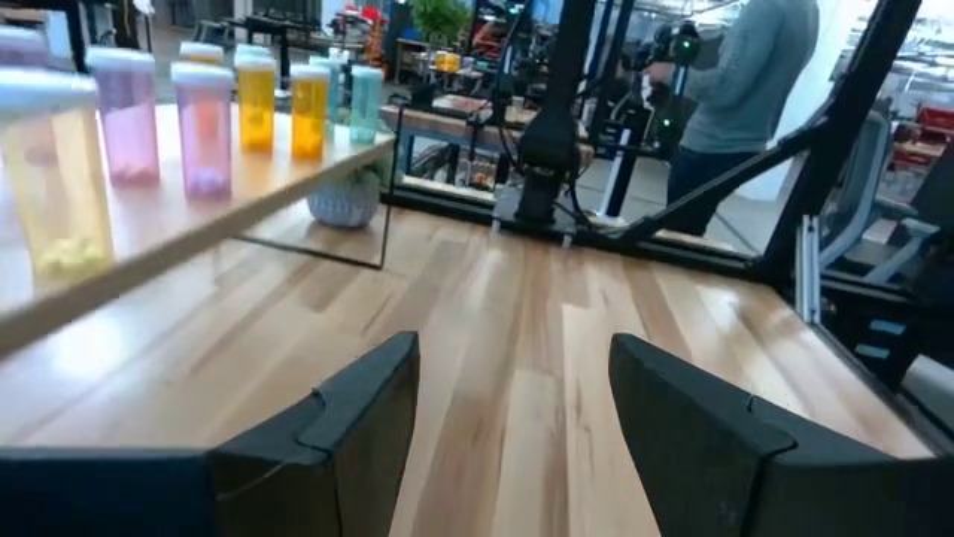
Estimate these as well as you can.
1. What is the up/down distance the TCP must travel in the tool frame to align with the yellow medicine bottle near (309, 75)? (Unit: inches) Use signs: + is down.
-2.8
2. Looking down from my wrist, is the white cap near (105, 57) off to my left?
yes
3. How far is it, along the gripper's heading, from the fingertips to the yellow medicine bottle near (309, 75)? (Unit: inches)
10.5
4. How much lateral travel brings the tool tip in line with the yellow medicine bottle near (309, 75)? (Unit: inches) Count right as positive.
-5.1
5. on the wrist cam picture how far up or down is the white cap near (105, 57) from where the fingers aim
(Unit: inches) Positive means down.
-2.9
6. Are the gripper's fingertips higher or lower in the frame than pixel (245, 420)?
higher
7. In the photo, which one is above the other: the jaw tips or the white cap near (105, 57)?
the white cap near (105, 57)
